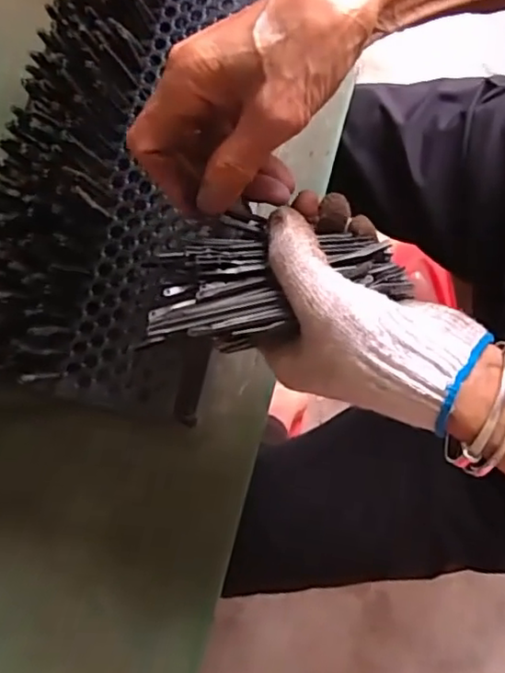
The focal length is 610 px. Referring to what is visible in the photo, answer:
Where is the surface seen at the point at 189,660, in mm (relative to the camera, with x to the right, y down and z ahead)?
(-35, 205, 448)

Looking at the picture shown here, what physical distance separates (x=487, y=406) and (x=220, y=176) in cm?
16.2

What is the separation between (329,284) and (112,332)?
149mm

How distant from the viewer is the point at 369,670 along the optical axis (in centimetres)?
99.0

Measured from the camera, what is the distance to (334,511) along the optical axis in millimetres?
517

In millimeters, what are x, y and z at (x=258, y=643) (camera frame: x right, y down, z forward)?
(22, 434, 983)

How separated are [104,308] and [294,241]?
13.8 cm

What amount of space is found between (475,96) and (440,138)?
0.047 m

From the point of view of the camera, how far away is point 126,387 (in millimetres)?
368

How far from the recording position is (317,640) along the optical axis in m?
0.983

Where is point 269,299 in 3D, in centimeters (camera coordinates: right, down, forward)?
(1.1, -2.1, 29.9)

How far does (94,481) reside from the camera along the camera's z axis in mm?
453

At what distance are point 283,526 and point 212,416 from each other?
13.2 centimetres

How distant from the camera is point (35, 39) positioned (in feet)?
1.578

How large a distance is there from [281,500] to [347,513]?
0.054 m

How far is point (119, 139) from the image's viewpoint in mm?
377

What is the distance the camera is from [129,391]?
368 millimetres

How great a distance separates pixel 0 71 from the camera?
1.597 feet
